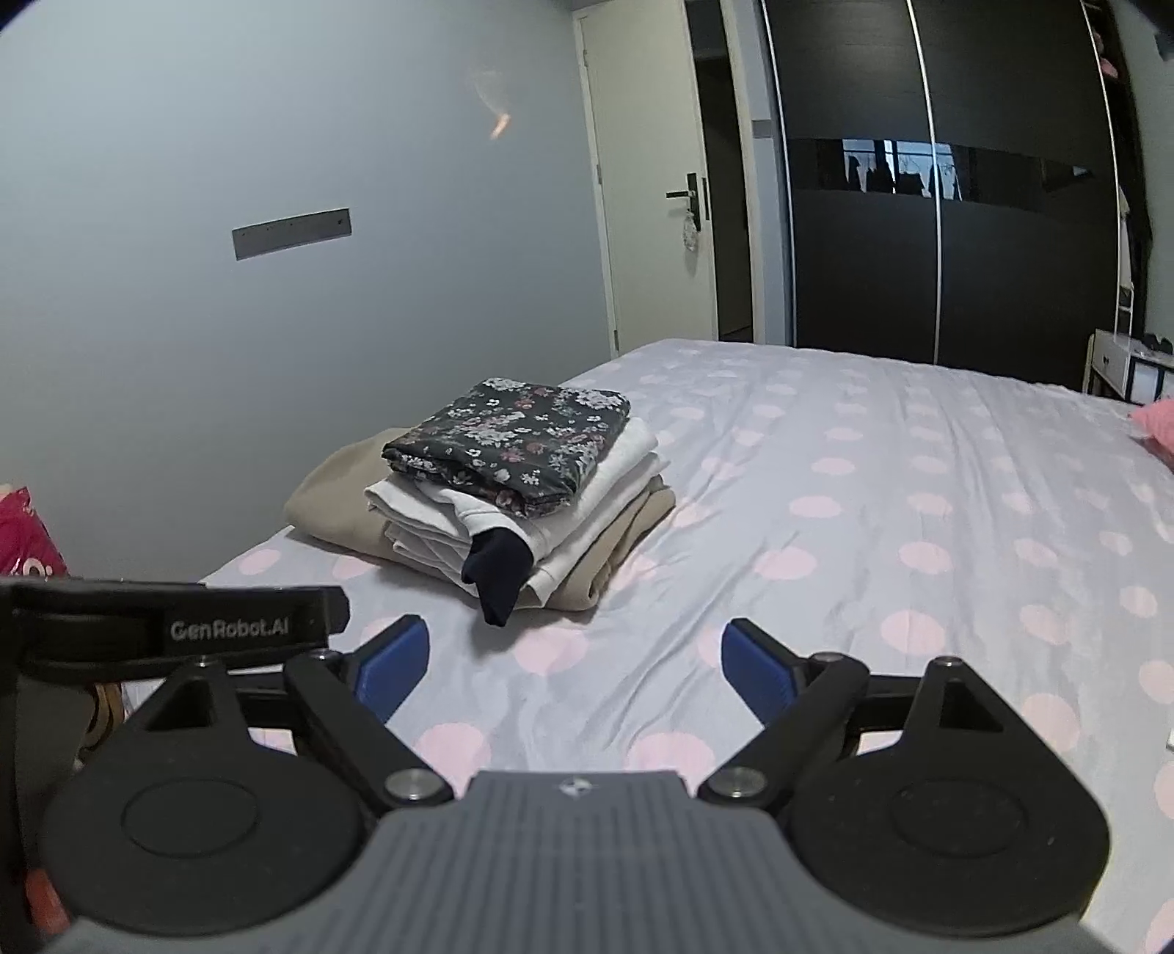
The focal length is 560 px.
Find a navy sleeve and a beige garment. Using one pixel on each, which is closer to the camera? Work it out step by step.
Navy sleeve: pixel (499, 569), depth ≈ 48.7 cm
Beige garment: pixel (330, 492), depth ≈ 73.7 cm
Depths: 48.7 < 73.7
Closer: navy sleeve
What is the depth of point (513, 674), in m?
0.482
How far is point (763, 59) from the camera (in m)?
1.649
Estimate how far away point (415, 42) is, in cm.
138.5
